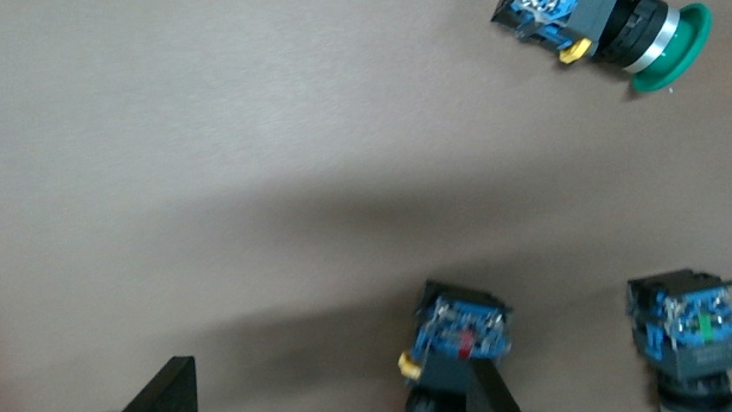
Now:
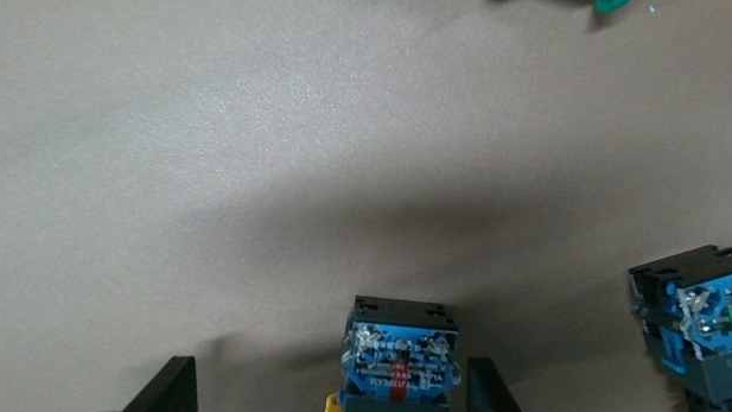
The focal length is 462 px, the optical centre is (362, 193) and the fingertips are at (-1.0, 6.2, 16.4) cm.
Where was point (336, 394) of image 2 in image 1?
[410, 352]
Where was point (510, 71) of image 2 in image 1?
[559, 120]
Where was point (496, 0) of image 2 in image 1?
[560, 68]
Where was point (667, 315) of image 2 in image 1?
[654, 316]
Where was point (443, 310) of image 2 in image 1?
[492, 296]
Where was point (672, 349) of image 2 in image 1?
[653, 341]
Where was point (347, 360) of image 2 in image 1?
[428, 328]
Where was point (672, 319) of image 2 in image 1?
[657, 320]
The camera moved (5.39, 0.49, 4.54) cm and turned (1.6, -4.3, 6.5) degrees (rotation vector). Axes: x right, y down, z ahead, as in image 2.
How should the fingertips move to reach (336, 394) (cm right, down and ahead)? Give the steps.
Match in image 1: (410, 352)
Lens distortion: small
Corrected for the turn = (410, 352) rotated by (-1.6, 4.3, -6.5) degrees = (465, 360)
Parallax in x = 465 − 336 = 129 px
Pixels from centre = 465 − 362 = 103 px
Depth = (focal length × move right − pixels from centre × move ahead) / parallax = (462 × 5.39 − 103 × 4.54) / 129 = (2490.18 − 467.62) / 129 = 2022.56 / 129 = 15.7 cm
Right of the camera = (x − centre x) × depth / focal length = (336 − 362) × 15.7 / 462 = -0.9 cm
Down from the camera = (y − centre y) × depth / focal length = (394 − 193) × 15.7 / 462 = 6.8 cm
Offset = (right, down, depth) − fingertips = (-0.9, 6.8, 15.7) − (-1.0, 6.2, 16.4) = (0.1, 0.6, -0.7) cm
Between the fingers? yes
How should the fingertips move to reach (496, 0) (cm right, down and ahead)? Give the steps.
Match in image 1: (560, 68)
Lens distortion: small
Corrected for the turn = (560, 68) rotated by (-1.6, 4.3, -6.5) degrees = (585, 54)
Parallax in x = 585 − 496 = 89 px
Pixels from centre = 585 − 362 = 223 px
Depth = (focal length × move right − pixels from centre × move ahead) / parallax = (462 × 5.39 − 223 × 4.54) / 89 = (2490.18 − 1012.42) / 89 = 1477.76 / 89 = 16.6 cm
Right of the camera = (x − centre x) × depth / focal length = (496 − 362) × 16.6 / 462 = 4.8 cm
Down from the camera = (y − centre y) × depth / focal length = (0 − 193) × 16.6 / 462 = -6.9 cm
Offset = (right, down, depth) − fingertips = (4.8, -6.9, 16.6) − (-1.0, 6.2, 16.4) = (5.8, -13.1, 0.2) cm
Between the fingers? no
